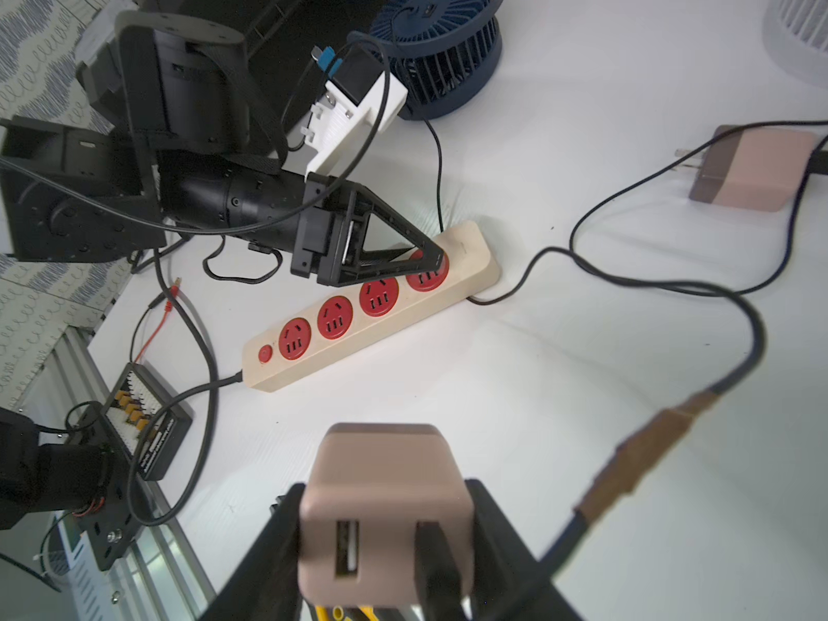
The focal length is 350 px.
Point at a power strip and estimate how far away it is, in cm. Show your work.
Location: (372, 309)
Edge pixels: (243, 377), (488, 248)
Apparent size = sqrt((488 - 243)^2 + (377 - 248)^2) = 277 px
Real size ≈ 25.2 cm
Distance = focal length * real size / apparent size = 350 * 25.2 / 277 = 31.8 cm
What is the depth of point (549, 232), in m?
0.281
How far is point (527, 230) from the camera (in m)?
0.289
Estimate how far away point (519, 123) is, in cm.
32.9
